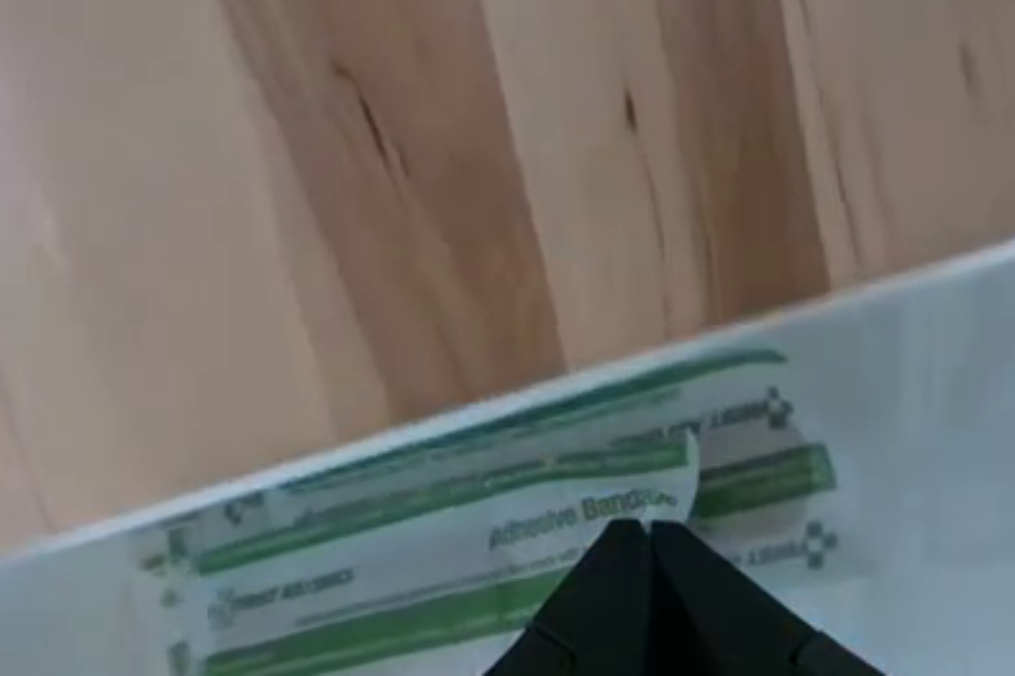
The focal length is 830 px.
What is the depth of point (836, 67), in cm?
12.5
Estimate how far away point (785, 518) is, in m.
0.138
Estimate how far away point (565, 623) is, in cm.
7.6
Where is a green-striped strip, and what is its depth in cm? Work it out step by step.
Position in the image: (785, 477)
Edge pixels: (696, 498), (832, 464)
Apparent span = √((832 − 696)² + (498 − 464)²) = 140 px
Actual span ≈ 2.3 cm
Distance from the camera = focal length × actual span / apparent span = 830 × 2.3 / 140 = 13.6 cm
